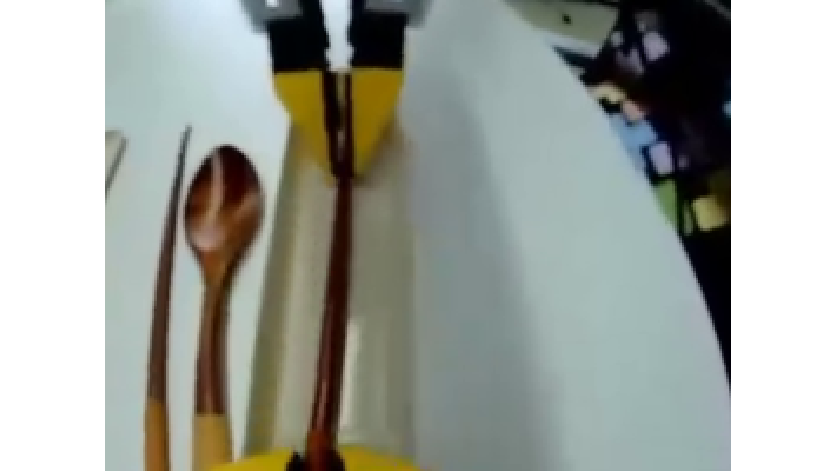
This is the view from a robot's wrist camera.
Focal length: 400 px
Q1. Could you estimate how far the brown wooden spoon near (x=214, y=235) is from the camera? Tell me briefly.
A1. Depth: 15.5 centimetres.

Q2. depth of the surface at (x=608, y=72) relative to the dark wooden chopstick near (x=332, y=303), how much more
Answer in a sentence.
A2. I'd say 17.7 centimetres.

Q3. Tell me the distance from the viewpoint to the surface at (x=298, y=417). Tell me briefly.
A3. Somewhere near 12.5 centimetres.

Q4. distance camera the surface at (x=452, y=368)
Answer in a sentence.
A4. That's 14.2 centimetres.

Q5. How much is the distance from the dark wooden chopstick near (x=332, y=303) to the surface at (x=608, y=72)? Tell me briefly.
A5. Roughly 33.2 centimetres.

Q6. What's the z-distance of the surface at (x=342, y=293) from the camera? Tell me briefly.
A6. Roughly 14.3 centimetres from the viewpoint.

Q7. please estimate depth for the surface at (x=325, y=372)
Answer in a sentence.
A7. It's about 12.5 centimetres away.

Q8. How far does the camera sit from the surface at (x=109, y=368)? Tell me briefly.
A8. Depth: 12.6 centimetres.

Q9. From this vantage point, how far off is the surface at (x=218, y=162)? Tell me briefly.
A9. 17.1 centimetres or so.

